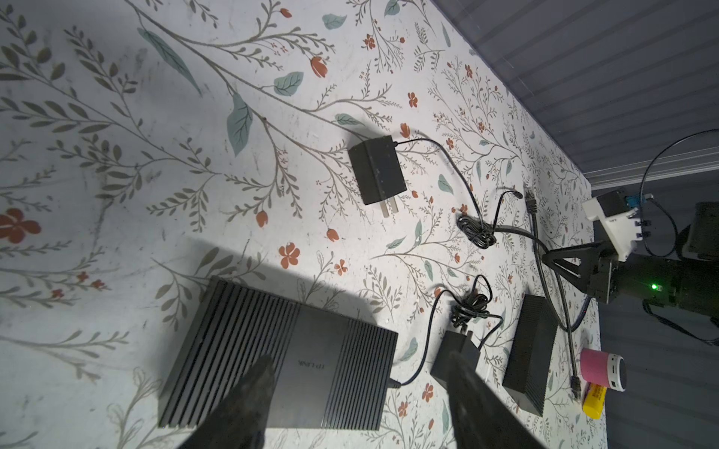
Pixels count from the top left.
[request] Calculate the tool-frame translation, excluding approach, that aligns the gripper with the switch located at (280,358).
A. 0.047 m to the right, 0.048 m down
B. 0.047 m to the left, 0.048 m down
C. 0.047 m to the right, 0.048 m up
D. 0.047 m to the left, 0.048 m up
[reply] B. 0.047 m to the left, 0.048 m down
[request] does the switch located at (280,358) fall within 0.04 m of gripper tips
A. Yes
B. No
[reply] B. No
